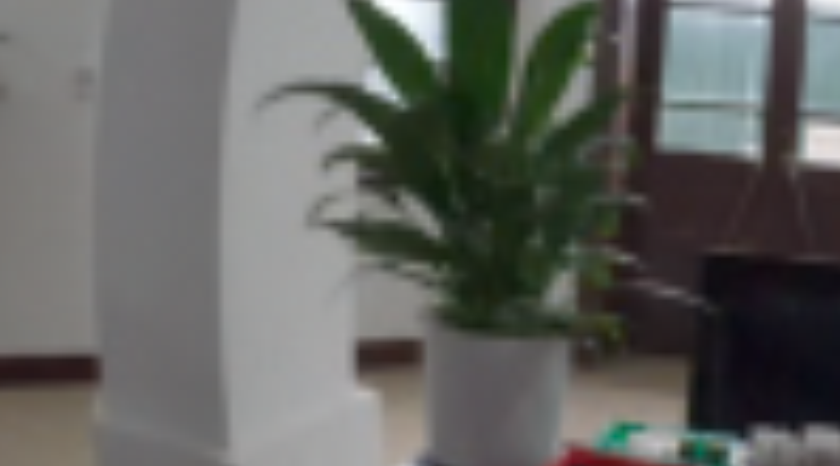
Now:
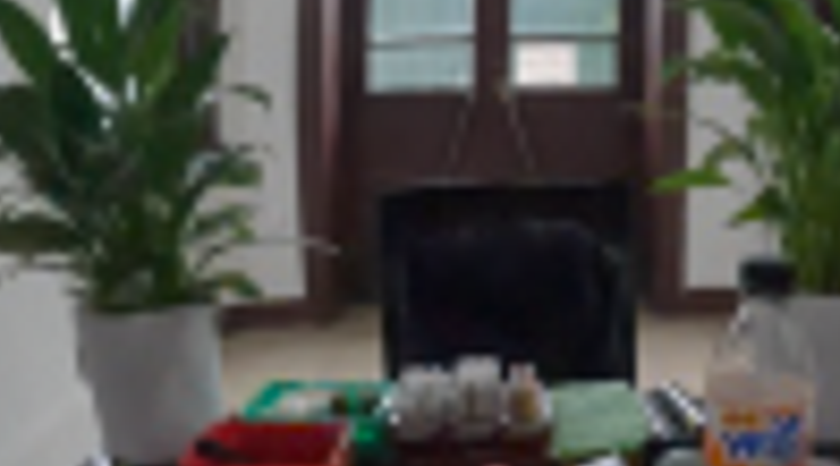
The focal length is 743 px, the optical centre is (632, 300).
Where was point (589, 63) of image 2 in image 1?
out of view
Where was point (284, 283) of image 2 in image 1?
hidden
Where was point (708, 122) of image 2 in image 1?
out of view
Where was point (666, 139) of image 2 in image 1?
out of view
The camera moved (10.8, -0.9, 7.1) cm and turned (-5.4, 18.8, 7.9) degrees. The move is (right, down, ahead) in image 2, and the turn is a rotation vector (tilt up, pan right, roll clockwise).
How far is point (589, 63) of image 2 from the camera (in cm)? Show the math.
In image 1: out of view, so can't triangulate
Depth ≈ 365.5 cm
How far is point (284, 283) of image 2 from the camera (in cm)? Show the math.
In image 1: hidden, so can't triangulate
Depth ≈ 348.0 cm
